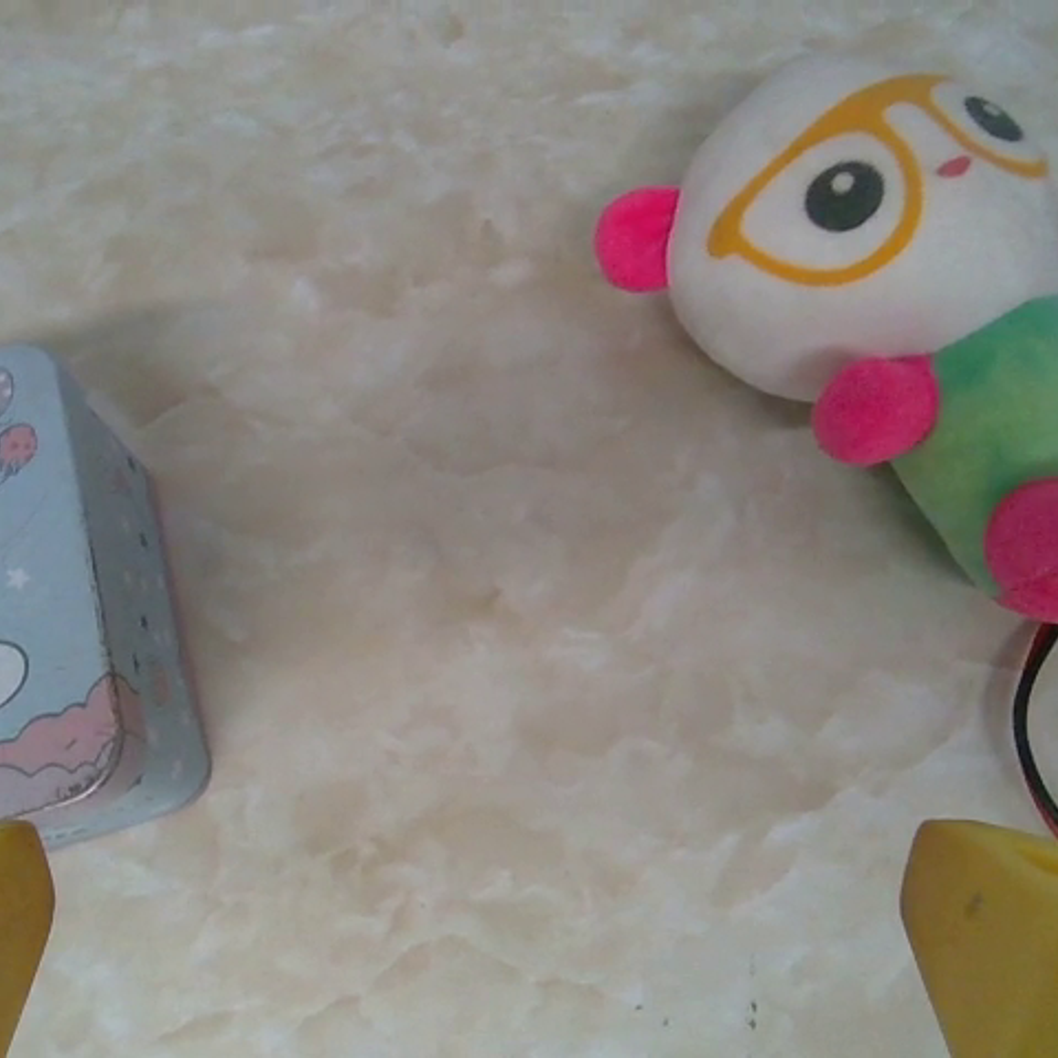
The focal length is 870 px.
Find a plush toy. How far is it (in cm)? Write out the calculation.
Location: (860, 247)
Opposite edges: (834, 458), (1050, 198)
Size in pixels = sqrt((1050 - 834)**2 + (458 - 198)**2) = 338 px
Actual size ~ 10.0 cm
Distance = focal length * actual size / size in pixels = 870 * 10.0 / 338 = 25.7 cm
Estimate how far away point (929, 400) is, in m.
0.245
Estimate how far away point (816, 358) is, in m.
0.257
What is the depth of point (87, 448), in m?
0.242
